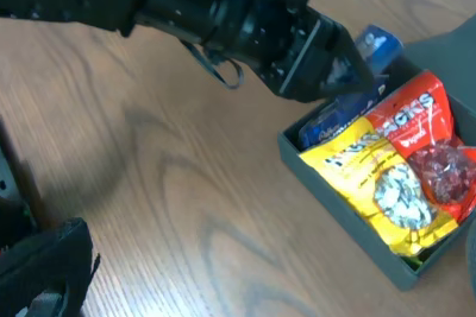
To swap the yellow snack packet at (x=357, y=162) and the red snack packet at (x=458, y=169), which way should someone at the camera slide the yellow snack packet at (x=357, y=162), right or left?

right

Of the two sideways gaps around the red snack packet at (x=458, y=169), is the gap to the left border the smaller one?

no

